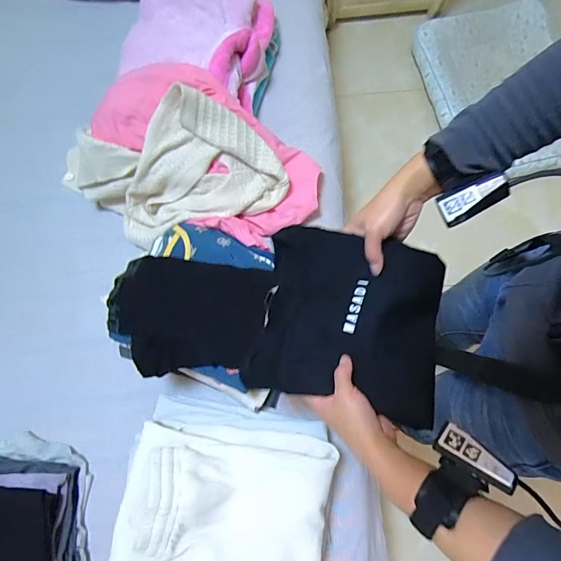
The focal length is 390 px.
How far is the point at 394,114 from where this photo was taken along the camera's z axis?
152.7 centimetres

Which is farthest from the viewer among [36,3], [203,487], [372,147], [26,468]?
[372,147]

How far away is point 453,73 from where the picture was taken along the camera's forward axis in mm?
1527

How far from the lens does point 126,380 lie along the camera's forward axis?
0.80 metres

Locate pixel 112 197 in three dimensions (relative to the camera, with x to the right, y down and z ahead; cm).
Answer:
(-36.7, -18.1, 84.7)

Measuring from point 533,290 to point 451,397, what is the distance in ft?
0.83

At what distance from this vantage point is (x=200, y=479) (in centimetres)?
62.2

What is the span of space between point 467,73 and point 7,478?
1.93 meters

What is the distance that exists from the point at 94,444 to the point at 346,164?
1.22m

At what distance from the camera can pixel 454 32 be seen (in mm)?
1526

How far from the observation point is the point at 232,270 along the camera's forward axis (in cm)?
69.3

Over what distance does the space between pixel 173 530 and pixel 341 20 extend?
1.80 meters

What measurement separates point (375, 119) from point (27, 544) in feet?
5.27

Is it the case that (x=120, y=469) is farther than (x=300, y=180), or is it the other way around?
(x=300, y=180)

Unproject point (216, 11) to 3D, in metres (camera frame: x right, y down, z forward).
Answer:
(-0.147, -0.624, 0.898)

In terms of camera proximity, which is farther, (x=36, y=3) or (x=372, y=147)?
(x=372, y=147)

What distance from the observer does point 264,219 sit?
33.50 inches

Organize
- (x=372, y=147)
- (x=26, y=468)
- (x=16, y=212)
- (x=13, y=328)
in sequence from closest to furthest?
(x=26, y=468) < (x=13, y=328) < (x=16, y=212) < (x=372, y=147)

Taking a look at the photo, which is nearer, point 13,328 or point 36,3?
point 13,328

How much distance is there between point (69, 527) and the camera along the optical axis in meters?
0.69

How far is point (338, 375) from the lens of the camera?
426mm

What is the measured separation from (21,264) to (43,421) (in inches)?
14.26

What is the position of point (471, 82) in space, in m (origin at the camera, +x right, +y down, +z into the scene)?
(0.771, -0.797, 1.547)
